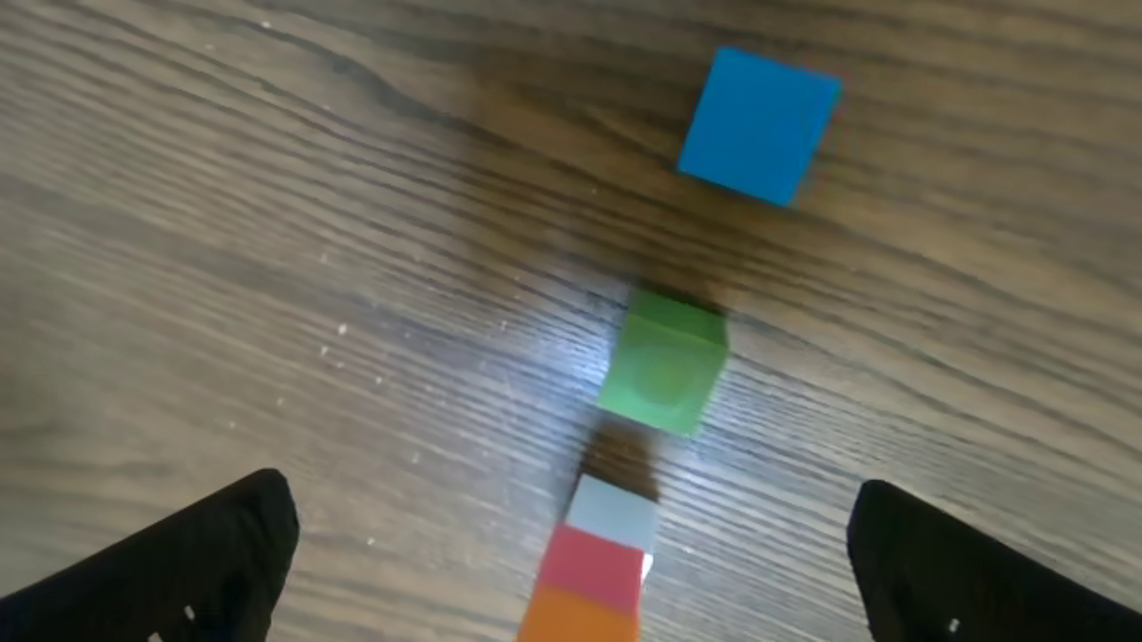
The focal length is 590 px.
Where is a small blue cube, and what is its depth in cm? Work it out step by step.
Position in the image: (768, 100)
Endpoints: (736, 190), (781, 64)
Size in the image = sqrt((781 - 736)^2 + (190 - 64)^2) = 134 px
True size: about 2.6 cm
Depth = focal length * true size / size in the image = 590 * 2.6 / 134 = 11.4 cm
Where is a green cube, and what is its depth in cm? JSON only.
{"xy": [671, 350], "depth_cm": 13.8}
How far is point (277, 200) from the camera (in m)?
0.175
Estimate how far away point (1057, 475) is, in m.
0.155
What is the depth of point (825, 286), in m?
0.153
